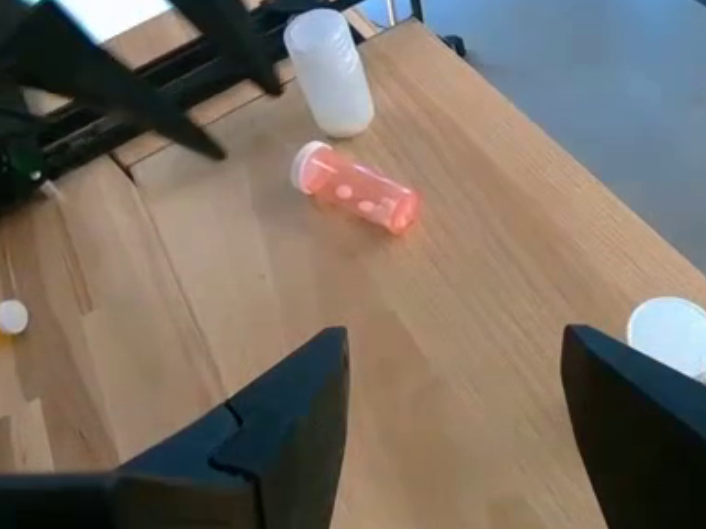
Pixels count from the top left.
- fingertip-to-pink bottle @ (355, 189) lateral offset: 38mm to the left
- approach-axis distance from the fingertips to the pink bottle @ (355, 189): 196mm
